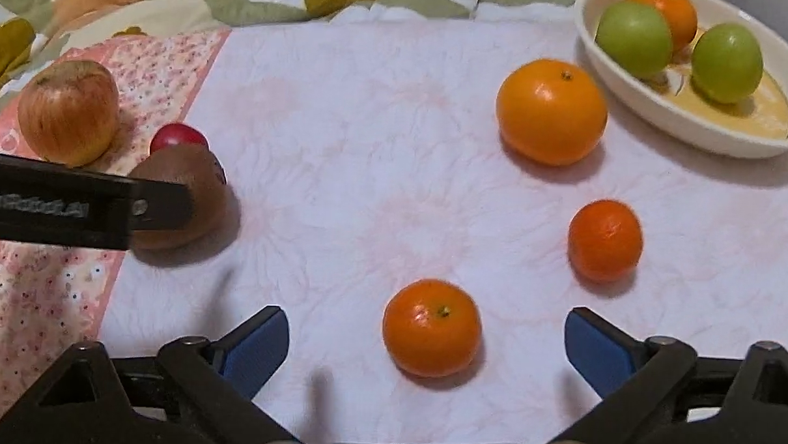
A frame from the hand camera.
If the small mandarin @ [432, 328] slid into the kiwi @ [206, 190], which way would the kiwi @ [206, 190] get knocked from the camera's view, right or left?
left
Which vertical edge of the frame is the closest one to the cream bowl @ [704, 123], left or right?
right
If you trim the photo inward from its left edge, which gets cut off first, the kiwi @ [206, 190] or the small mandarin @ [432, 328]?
the kiwi
